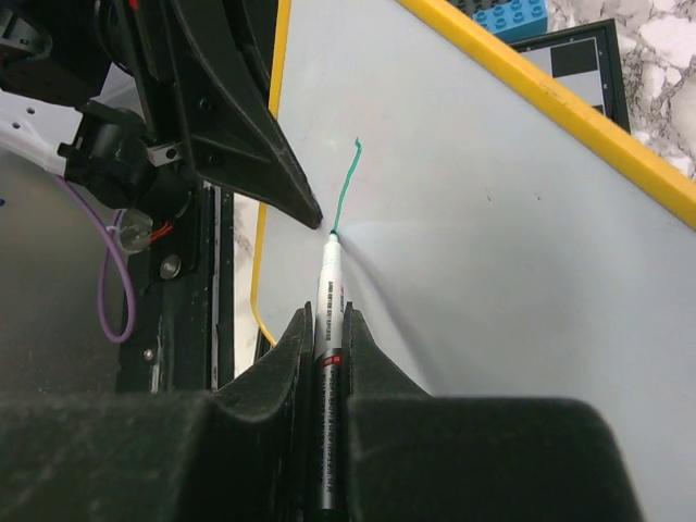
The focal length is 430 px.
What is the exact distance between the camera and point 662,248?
0.309 ft

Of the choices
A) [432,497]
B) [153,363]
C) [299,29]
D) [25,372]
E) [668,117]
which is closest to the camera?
[432,497]

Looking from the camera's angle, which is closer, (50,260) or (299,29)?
(299,29)

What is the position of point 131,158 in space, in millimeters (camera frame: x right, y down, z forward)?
(-218, -104, 419)

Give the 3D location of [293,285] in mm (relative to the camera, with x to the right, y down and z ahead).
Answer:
(-35, 14, 262)

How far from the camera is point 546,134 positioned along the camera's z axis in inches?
4.01

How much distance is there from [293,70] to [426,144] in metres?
0.069

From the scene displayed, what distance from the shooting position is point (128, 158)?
0.418 meters

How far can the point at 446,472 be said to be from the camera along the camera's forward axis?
35 millimetres

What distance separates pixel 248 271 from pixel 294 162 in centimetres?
28.4

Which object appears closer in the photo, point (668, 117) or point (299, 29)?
point (299, 29)

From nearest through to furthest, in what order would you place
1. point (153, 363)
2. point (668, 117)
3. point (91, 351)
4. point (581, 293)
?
point (581, 293) → point (668, 117) → point (153, 363) → point (91, 351)

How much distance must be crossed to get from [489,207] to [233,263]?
1.276 ft

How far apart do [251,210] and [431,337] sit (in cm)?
35.2

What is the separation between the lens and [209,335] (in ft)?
1.501

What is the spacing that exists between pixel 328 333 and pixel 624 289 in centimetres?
8.1

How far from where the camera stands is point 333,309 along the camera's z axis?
0.147 m

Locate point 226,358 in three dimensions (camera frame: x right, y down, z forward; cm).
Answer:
(-12.8, 9.8, 44.0)

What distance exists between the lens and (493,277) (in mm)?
138

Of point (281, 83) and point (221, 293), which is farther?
point (221, 293)

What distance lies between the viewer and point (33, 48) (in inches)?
9.83

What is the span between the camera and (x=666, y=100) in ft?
1.140

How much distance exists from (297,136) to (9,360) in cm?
61.0
